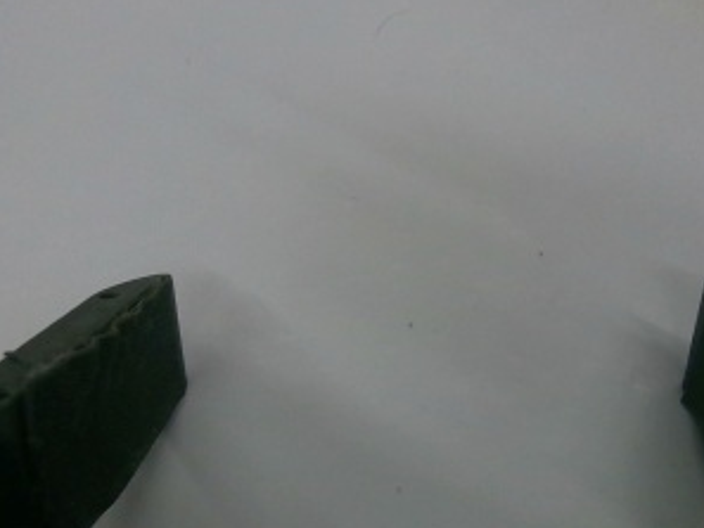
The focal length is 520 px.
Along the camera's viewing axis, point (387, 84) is 13.3 centimeters out.
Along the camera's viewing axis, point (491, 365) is 10.1 centimeters out.
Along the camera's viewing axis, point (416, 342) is 10.4 centimeters out.
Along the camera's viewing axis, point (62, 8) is 15.3 centimeters out.
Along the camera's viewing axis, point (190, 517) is 9.3 centimeters out.
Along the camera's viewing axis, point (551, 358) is 10.1 centimeters out.
